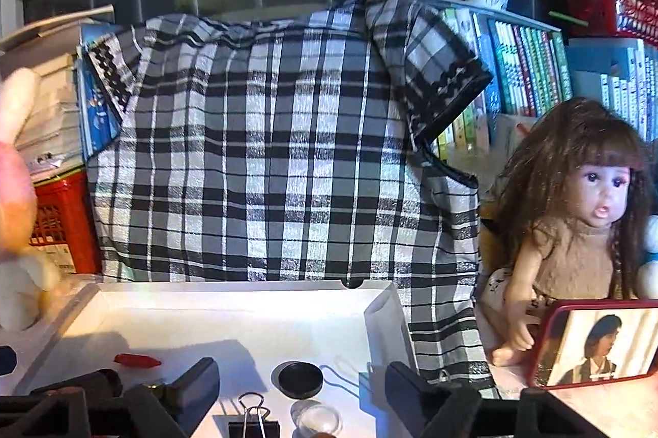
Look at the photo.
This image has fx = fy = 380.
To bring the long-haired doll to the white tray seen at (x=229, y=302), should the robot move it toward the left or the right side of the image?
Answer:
Left
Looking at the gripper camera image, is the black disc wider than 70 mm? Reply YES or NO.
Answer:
NO
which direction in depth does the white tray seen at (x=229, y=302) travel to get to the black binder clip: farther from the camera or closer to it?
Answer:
Closer
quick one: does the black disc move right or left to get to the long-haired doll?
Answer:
Right
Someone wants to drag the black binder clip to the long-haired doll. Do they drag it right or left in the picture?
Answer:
Right
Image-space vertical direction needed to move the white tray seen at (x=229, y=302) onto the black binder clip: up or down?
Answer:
Down
